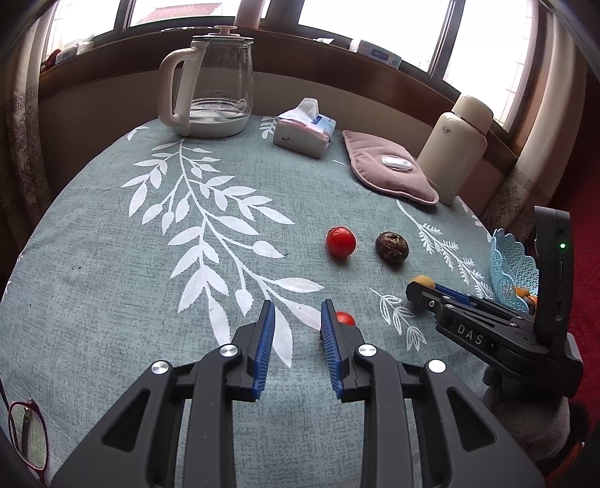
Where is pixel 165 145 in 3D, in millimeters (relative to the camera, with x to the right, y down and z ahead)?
(-203, -156, 288)

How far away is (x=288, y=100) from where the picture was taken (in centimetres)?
50.0

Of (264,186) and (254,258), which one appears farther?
(264,186)

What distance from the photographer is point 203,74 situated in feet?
0.927

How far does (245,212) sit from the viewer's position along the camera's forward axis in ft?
0.773

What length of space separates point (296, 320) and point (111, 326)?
0.469ft

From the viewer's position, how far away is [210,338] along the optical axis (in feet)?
0.465

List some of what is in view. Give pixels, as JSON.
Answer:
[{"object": "red tomato", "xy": [345, 318]}]

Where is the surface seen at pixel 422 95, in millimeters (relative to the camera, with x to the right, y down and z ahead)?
(359, -439, 486)

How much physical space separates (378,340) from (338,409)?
6.9 centimetres

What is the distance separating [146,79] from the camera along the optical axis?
0.380m

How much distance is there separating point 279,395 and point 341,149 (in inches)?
17.21

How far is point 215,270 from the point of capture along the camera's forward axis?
18.1 cm

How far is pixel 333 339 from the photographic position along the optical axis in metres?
0.087

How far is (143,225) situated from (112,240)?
0.036 metres

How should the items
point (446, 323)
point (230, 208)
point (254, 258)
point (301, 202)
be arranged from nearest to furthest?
point (446, 323) < point (254, 258) < point (230, 208) < point (301, 202)

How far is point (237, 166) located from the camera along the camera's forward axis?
28.5 centimetres

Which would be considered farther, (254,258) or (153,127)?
(153,127)
